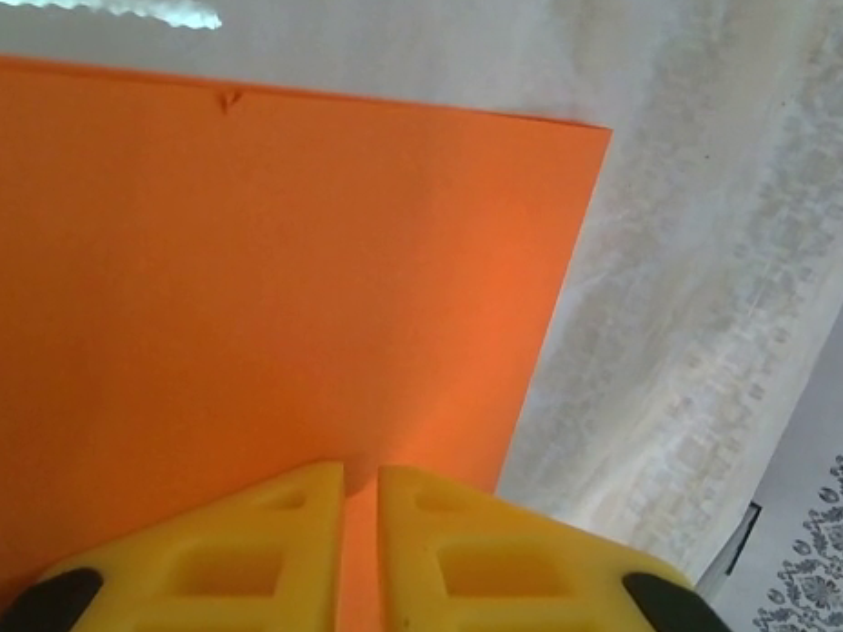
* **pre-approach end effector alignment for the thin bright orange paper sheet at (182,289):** 0.016 metres left, 0.040 metres up
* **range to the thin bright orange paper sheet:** 0.063 metres
